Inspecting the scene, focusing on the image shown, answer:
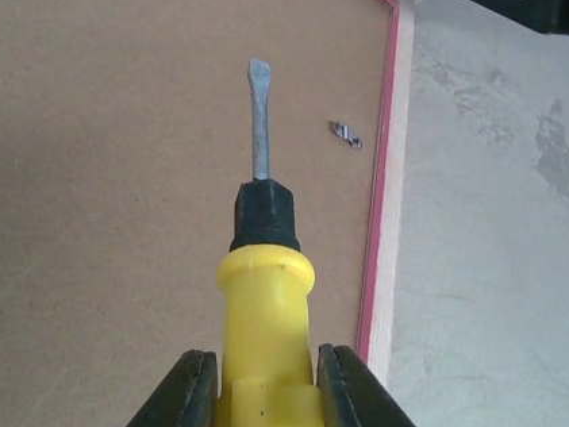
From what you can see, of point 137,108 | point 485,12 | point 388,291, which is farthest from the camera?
point 485,12

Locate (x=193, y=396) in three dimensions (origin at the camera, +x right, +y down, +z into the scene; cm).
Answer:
(-1.3, 2.6, 7.6)

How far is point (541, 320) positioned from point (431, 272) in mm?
114

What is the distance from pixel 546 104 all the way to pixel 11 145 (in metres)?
0.456

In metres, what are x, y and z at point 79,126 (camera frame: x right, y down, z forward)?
(-0.076, -0.032, 0.191)

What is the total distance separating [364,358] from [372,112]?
14.2 cm

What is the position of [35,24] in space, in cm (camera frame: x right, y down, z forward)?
(-9.4, -7.1, 19.2)

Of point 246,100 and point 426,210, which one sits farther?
point 426,210

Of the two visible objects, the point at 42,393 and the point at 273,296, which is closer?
the point at 273,296

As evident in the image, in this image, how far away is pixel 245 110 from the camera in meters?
0.244

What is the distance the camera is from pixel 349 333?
24.5cm

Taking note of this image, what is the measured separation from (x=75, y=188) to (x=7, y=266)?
0.036m

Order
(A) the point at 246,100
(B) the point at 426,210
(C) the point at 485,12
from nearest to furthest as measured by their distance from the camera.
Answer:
(A) the point at 246,100 < (B) the point at 426,210 < (C) the point at 485,12

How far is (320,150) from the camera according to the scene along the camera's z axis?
270mm

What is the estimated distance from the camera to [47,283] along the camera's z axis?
17.0cm

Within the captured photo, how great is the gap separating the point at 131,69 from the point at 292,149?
0.085 m

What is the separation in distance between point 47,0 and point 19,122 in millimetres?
55

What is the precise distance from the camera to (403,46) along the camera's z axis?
355 mm

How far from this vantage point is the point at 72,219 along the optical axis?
0.593 feet

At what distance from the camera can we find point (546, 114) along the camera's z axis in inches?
18.65

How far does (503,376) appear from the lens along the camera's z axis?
1.033ft

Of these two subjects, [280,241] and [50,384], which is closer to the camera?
[280,241]

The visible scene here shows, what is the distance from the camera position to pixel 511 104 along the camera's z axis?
43.4 centimetres
